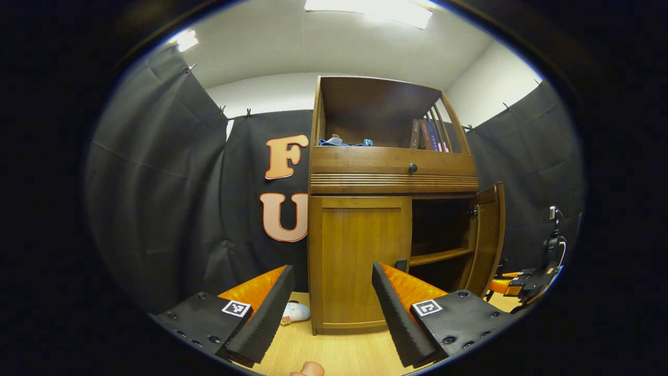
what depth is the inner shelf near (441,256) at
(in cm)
40.7
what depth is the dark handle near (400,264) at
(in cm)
37.9
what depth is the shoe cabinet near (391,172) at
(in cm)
43.0
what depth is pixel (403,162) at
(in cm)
43.6
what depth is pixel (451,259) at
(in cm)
50.5
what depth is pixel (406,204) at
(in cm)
41.7
